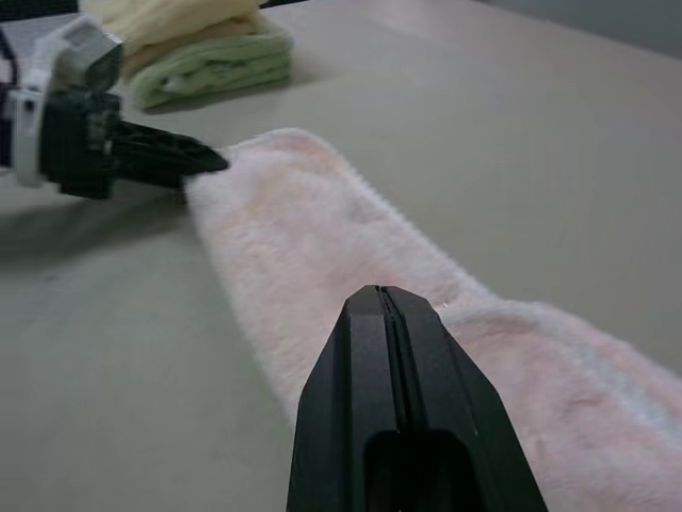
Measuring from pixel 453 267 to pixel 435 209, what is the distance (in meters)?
0.052

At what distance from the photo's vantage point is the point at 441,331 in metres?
0.074

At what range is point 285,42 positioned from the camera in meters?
0.391

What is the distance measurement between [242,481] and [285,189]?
17.4 cm

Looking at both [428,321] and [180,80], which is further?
[180,80]

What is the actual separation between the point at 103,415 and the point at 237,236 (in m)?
0.113

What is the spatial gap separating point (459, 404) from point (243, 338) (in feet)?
0.515

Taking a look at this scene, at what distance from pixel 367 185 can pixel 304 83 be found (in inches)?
7.75

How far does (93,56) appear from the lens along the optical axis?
0.836 feet

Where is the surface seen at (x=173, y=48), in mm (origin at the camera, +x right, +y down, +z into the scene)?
(-147, -190, 380)

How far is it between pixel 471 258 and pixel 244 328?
0.128 m

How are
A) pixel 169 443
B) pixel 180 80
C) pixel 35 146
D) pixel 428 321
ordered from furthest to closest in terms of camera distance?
1. pixel 180 80
2. pixel 35 146
3. pixel 169 443
4. pixel 428 321

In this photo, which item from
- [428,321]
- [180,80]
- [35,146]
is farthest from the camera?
[180,80]

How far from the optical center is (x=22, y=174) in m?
0.237

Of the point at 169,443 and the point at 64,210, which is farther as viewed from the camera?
the point at 64,210

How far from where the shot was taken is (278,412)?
178mm

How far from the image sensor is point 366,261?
231 mm

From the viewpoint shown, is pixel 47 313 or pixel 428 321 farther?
pixel 47 313

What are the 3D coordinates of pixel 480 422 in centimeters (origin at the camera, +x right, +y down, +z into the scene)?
(2.2, 2.5, 6.2)

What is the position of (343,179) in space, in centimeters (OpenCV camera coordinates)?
(0.6, -5.1, 28.3)

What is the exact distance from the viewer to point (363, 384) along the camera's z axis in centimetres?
6.4

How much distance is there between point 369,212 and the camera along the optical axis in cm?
25.7

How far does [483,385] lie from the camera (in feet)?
0.220
